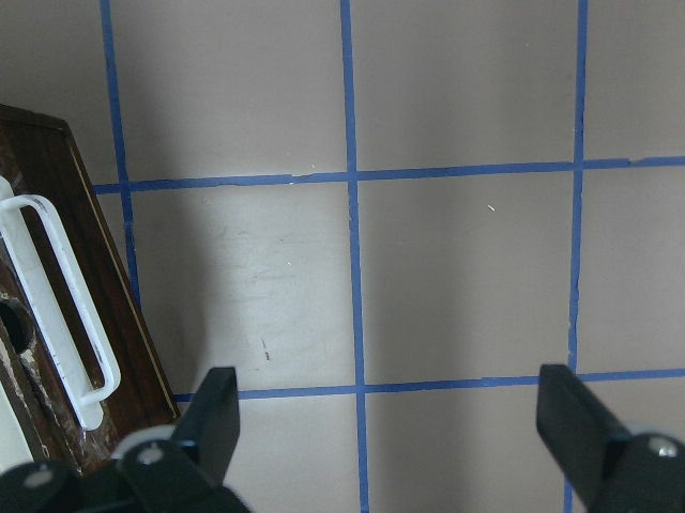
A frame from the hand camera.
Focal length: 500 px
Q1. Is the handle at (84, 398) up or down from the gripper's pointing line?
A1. Down.

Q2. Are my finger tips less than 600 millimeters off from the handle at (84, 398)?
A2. Yes.

